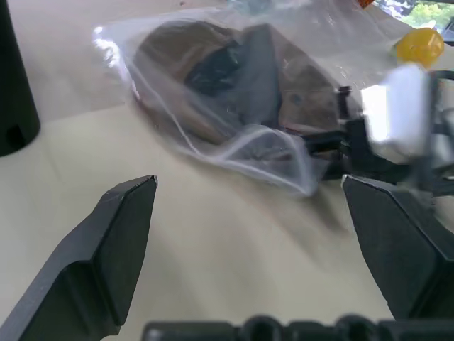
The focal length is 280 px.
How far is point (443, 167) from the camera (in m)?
0.144
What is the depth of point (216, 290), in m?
0.162
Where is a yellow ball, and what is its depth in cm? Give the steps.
Position in the image: (421, 45)
Opposite edges: (407, 34), (434, 61)
Span in the image = √((434 − 407)² + (61 − 34)²) = 38 px
Physical span ≈ 6.4 cm
Distance from the camera = focal length × physical span ÷ span in the image = 280 × 6.4 ÷ 38 = 47.2 cm
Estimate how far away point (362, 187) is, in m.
0.090
